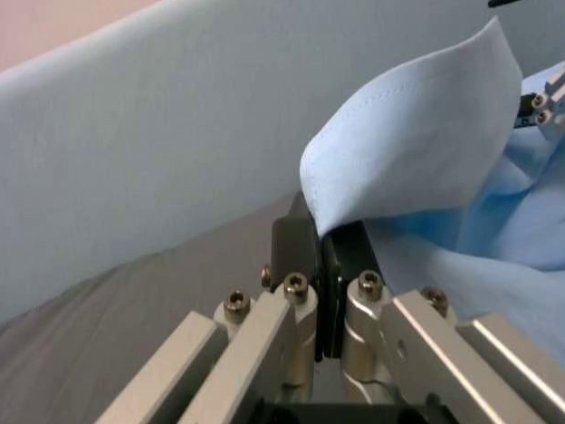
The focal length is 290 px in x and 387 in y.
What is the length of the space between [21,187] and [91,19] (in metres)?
0.308

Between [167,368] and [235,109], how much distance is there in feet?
1.915

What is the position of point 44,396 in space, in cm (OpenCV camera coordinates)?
(-28.7, 16.7, 34.9)

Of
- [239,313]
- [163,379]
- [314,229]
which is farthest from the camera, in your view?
[314,229]

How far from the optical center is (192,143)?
622mm

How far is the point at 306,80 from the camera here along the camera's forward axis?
61.5cm

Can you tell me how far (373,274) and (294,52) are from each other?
1.856 feet

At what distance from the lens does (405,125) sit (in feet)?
0.355

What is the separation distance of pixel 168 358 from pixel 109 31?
66.8 centimetres

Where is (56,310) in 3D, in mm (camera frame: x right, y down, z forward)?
(-423, 138, 542)

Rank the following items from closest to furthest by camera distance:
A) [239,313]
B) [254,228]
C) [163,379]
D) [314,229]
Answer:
[163,379], [239,313], [314,229], [254,228]

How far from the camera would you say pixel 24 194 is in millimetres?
609

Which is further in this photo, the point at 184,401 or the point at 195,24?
the point at 195,24

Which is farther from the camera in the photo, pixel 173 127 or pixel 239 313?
pixel 173 127

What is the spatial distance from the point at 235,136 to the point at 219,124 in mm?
38

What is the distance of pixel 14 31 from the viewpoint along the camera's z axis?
2.066ft

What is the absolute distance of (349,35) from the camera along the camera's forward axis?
60.2 centimetres

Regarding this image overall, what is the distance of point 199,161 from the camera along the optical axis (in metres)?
0.633

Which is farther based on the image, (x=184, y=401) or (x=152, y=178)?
(x=152, y=178)

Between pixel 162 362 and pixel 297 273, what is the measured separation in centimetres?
4.5

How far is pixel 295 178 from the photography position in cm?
66.1

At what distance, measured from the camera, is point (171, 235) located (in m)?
0.666

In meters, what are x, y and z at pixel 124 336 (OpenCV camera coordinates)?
(-0.224, 0.132, 0.411)
